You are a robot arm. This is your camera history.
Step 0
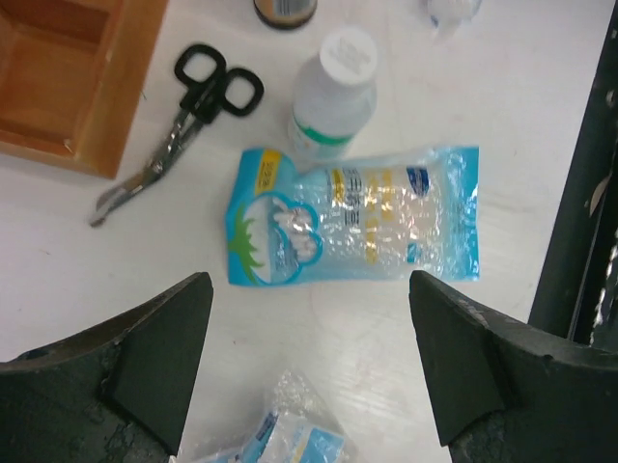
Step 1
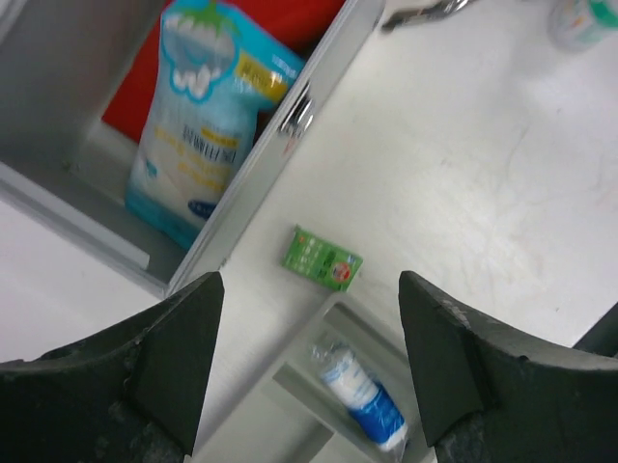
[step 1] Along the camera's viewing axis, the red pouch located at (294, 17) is 25.5 cm out.
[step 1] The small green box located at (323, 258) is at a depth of 29.7 cm.
